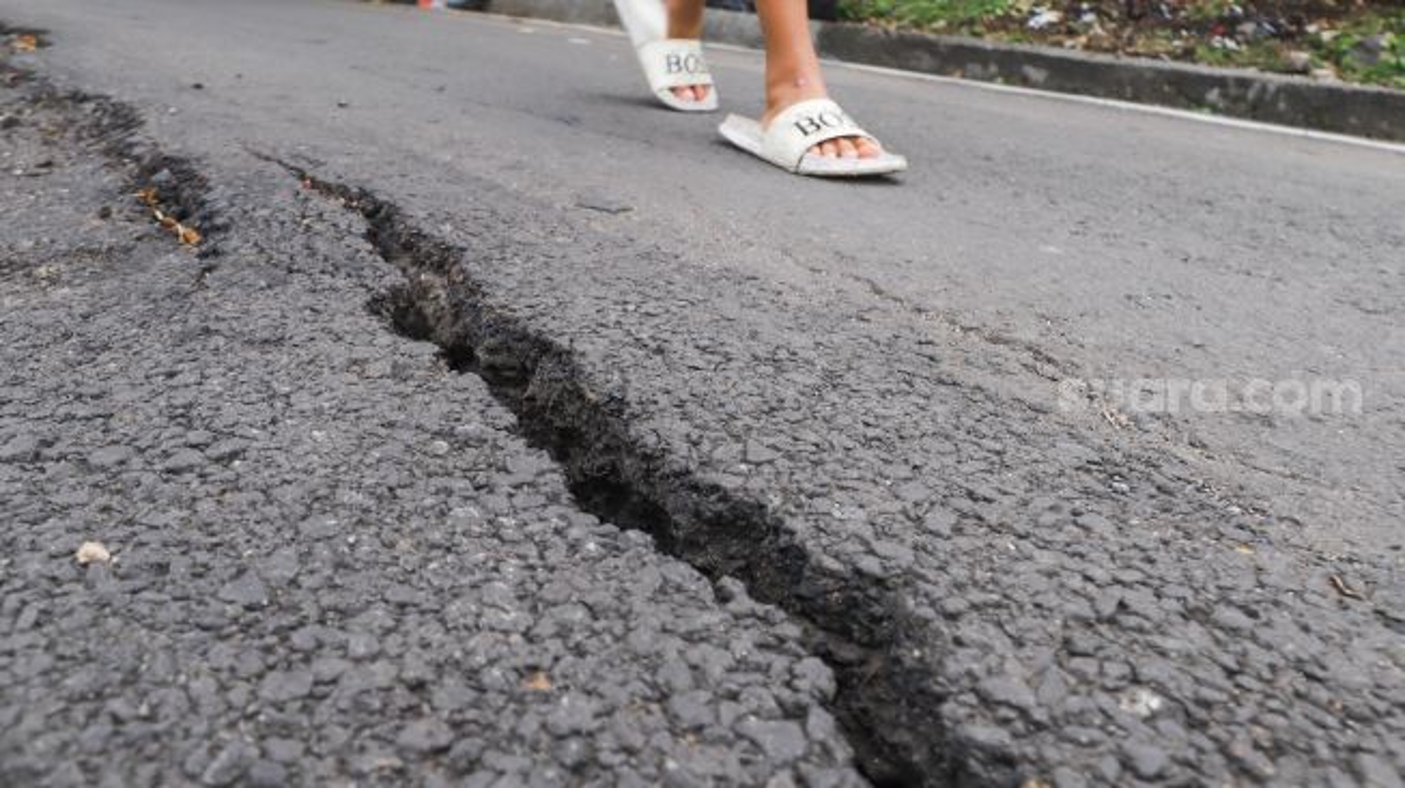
range to the white slide sandal @ 805,136:
205 cm
gripper opening for the white slide sandal @ 805,136:
10 cm
